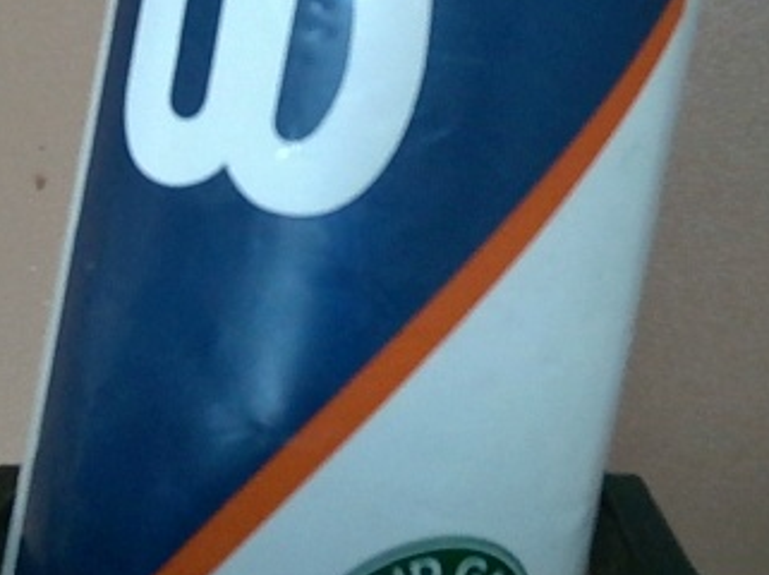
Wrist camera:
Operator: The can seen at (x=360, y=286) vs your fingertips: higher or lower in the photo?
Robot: The can seen at (x=360, y=286) is higher in the photo.
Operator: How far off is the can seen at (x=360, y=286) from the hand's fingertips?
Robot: The gap between the jaw tips and the can seen at (x=360, y=286) is about 0.089 m.
